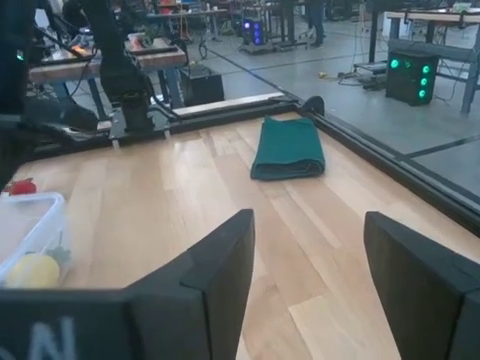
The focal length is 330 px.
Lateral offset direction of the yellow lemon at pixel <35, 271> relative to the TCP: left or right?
left
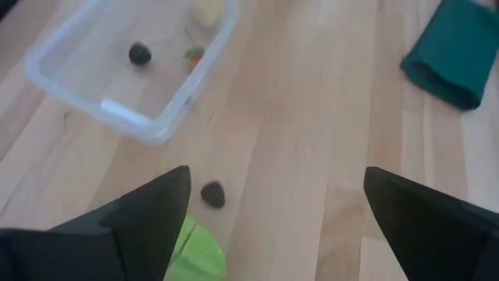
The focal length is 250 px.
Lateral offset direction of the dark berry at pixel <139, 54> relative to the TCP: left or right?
left
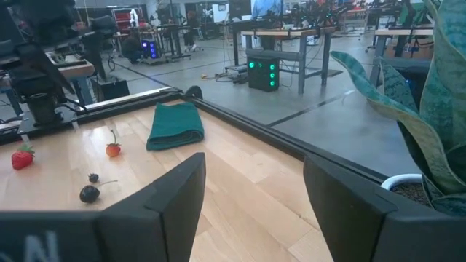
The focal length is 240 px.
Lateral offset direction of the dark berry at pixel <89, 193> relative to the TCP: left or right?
left
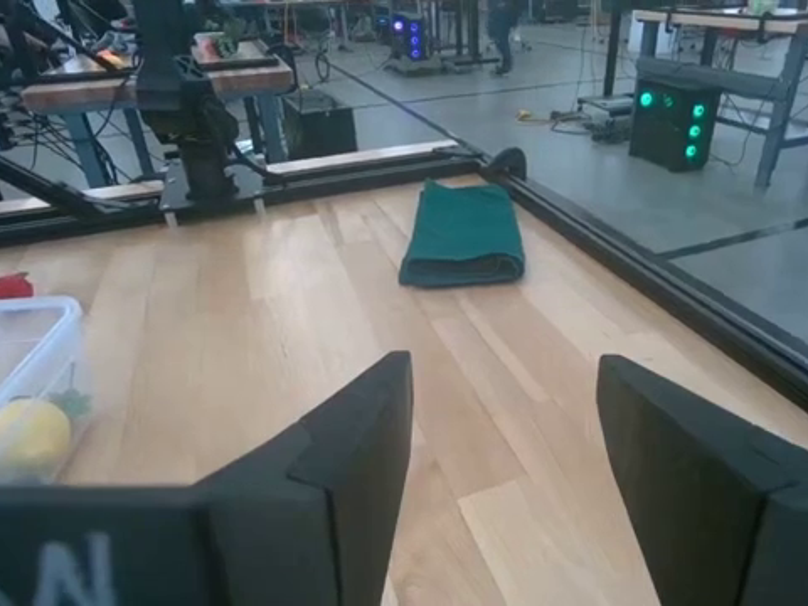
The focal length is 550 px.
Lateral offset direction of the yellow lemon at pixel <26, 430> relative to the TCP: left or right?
left
